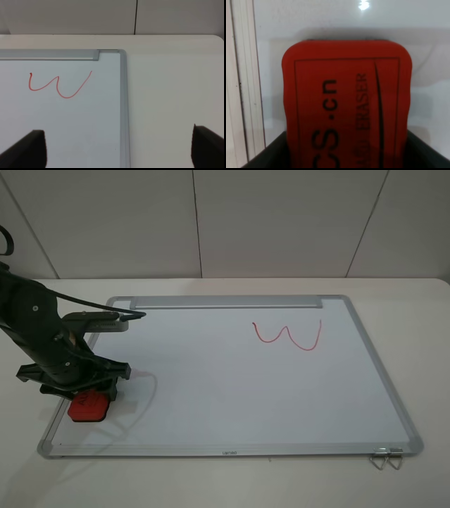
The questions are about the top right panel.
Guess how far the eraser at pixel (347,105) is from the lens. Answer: Depth: 87 millimetres.
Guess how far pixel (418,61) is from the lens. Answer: Depth: 110 millimetres.
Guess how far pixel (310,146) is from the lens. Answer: Depth: 89 millimetres.
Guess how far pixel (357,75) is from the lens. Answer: Depth: 86 millimetres.
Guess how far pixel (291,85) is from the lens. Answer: Depth: 85 millimetres.
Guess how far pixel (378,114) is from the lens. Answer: Depth: 88 millimetres.
